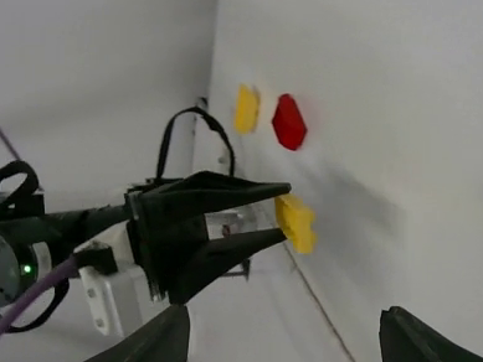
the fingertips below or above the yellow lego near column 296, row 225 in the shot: Below.
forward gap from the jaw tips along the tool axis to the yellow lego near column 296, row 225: 15.8 centimeters.
